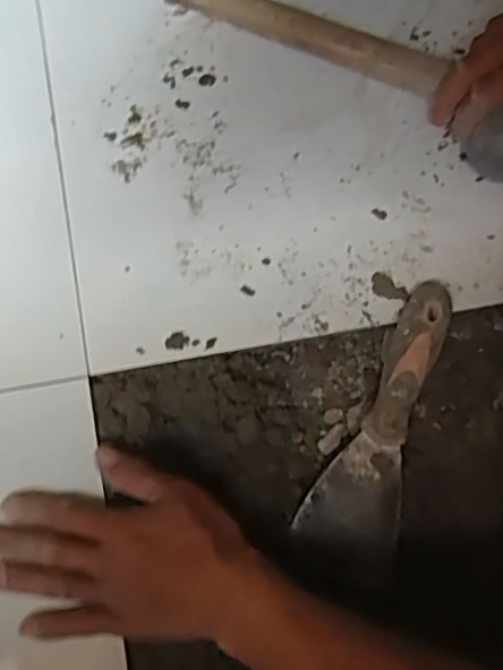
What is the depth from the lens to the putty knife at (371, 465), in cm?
45.6
